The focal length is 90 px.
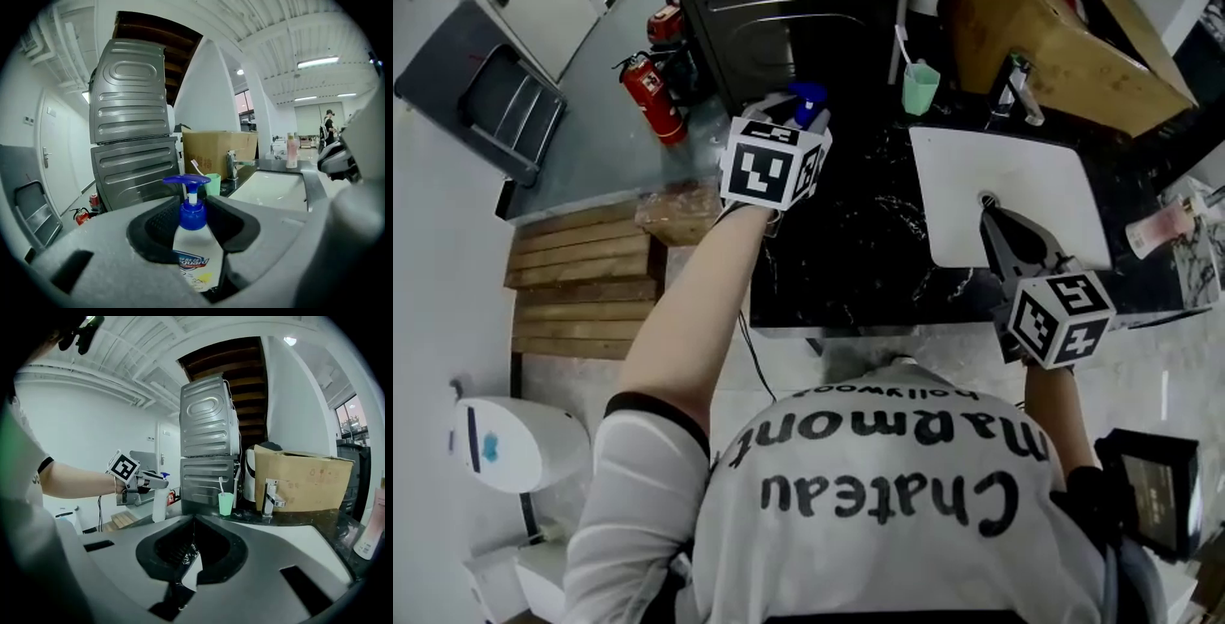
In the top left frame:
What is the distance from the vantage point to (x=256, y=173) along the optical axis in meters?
0.524

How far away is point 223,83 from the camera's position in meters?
1.008

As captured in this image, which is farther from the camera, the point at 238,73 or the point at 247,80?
the point at 238,73

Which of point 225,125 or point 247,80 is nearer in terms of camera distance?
point 225,125

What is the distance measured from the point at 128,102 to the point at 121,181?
1.456 ft

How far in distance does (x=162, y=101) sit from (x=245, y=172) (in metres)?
0.727

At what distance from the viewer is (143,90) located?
1.520 ft

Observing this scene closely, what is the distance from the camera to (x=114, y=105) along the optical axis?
1.227ft

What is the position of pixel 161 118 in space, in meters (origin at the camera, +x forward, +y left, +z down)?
(0.544, 0.201, -0.215)

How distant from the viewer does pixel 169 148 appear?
582 mm

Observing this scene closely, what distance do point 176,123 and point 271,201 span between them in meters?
2.210

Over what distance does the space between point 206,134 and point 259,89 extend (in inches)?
66.26

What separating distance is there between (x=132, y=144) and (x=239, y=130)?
3.634 ft

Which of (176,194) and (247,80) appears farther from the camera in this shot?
(247,80)

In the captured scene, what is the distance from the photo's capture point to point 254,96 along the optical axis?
54.11 inches

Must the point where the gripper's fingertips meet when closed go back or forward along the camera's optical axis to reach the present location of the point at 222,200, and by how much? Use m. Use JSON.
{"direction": "back", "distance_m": 0.028}

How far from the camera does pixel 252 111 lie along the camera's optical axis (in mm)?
4048

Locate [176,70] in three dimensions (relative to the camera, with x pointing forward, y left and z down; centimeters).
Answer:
(128.5, 27.1, -146.0)

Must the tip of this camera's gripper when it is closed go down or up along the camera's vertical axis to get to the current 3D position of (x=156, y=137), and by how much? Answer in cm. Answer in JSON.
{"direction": "up", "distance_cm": 14.2}

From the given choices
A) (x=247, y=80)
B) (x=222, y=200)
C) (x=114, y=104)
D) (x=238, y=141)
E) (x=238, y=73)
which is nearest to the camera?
(x=222, y=200)

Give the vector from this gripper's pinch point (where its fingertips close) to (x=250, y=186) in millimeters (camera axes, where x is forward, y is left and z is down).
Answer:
(285, -285, 124)

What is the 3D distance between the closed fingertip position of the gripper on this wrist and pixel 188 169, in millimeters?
831

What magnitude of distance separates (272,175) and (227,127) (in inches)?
32.20

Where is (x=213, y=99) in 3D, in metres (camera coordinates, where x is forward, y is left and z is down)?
(1.198, -0.304, -0.761)

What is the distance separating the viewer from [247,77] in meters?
1.361

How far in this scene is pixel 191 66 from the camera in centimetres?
140.1

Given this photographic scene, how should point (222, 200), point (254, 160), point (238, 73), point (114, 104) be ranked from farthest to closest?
point (238, 73) > point (254, 160) > point (114, 104) > point (222, 200)
